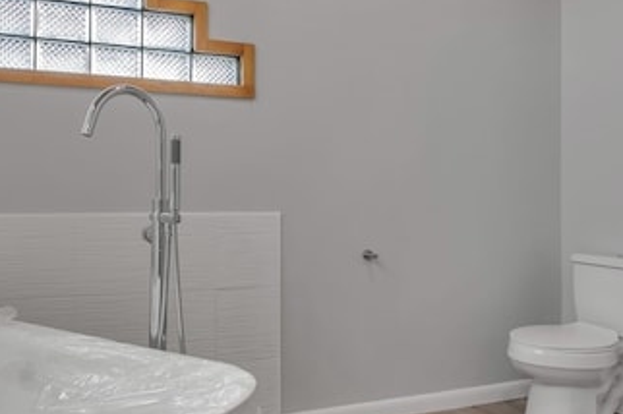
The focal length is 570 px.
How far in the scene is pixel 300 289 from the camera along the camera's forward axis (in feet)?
7.71

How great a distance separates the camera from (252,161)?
2.26 meters

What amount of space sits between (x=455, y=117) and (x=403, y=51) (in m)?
0.40

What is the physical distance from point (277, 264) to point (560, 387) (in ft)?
3.95

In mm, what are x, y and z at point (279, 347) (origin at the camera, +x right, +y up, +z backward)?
(-139, -569, -2285)

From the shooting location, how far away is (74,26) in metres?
2.06

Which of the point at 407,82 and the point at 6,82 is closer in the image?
the point at 6,82

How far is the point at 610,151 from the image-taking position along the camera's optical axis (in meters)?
2.78

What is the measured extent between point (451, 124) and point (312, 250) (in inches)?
35.7

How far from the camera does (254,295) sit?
2239 mm

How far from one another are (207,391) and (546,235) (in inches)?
90.7

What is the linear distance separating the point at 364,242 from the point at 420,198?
0.35m

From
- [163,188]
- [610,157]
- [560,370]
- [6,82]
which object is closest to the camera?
[163,188]

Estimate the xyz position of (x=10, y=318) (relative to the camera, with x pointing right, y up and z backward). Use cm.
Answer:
(-87, -32, -153)

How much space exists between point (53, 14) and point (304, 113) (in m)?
1.05

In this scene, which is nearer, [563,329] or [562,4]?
[563,329]

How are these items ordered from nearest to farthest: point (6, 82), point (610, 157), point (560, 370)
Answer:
point (6, 82), point (560, 370), point (610, 157)

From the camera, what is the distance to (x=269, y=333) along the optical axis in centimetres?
226

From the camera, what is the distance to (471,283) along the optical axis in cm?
276

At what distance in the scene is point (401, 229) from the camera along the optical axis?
8.47 ft

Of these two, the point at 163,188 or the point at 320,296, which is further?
the point at 320,296

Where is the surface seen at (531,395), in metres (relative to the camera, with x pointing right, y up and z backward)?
(0.88, -0.77, -2.44)

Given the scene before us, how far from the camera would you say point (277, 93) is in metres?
2.31
